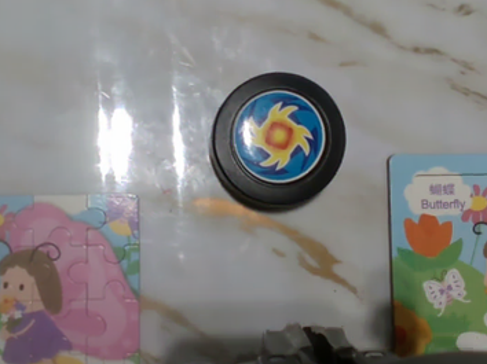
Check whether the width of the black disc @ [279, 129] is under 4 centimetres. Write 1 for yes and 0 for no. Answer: 0
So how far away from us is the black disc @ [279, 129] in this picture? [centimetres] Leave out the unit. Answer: 33
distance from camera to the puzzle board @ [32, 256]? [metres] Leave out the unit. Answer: 0.36
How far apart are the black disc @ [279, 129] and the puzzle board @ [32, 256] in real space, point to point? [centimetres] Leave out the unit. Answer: 16
